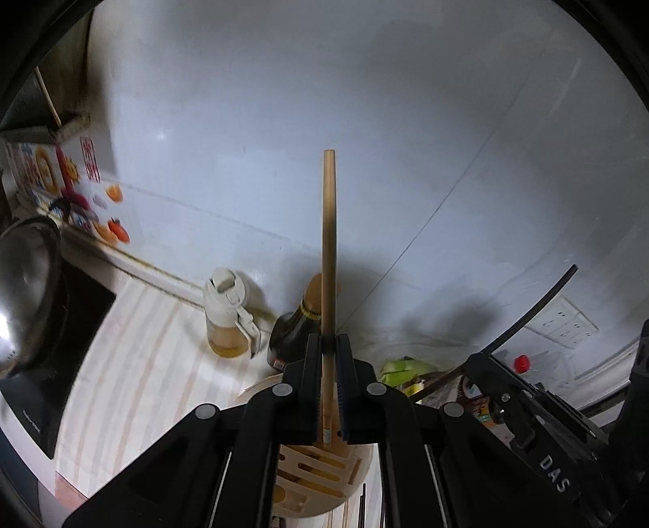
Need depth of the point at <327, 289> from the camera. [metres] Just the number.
0.116
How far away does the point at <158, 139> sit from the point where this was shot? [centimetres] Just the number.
19.5
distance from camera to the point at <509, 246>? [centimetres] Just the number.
21.7
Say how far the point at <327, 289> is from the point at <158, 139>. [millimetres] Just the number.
252
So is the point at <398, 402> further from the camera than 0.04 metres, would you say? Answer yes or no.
Yes.
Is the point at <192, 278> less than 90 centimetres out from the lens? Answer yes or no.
Yes.
